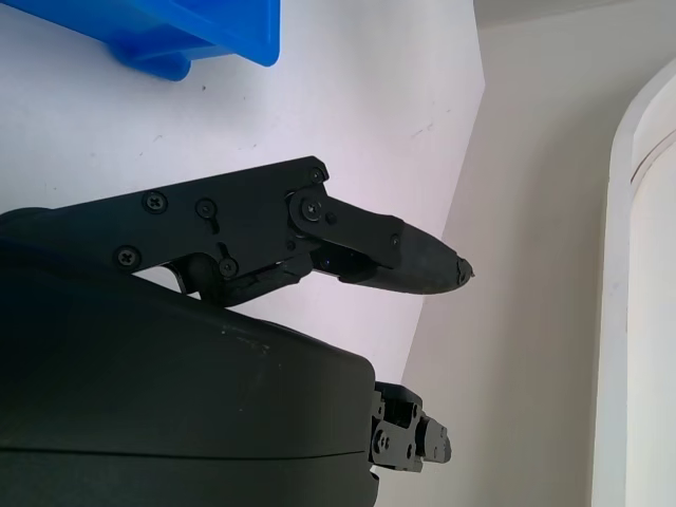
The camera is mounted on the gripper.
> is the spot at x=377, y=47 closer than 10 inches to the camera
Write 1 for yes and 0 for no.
0
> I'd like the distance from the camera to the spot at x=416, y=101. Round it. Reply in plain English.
Measured from the camera, the spot at x=416, y=101 is 22 inches away.
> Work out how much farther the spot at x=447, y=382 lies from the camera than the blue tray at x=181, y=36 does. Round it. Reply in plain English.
The depth gap between the blue tray at x=181, y=36 and the farther spot at x=447, y=382 is 25 inches.
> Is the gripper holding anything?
No, its visible fingers aren't holding anything.
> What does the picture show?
A black robotic hand or gripper with jointed fingers is held over a white surface, with part of a blue plastic object at the top left and a white-rimmed object at the right.
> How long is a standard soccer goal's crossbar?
A standard soccer goal is 7.32 metres wide between the posts.
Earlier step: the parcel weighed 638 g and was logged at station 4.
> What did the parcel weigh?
638 g
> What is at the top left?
It is part of a blue plastic object that looks like a tray or bin.
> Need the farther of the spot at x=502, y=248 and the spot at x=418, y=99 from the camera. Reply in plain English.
Comparing how far the spot at x=502, y=248 and the spot at x=418, y=99 are from the camera, the farther is the spot at x=502, y=248.
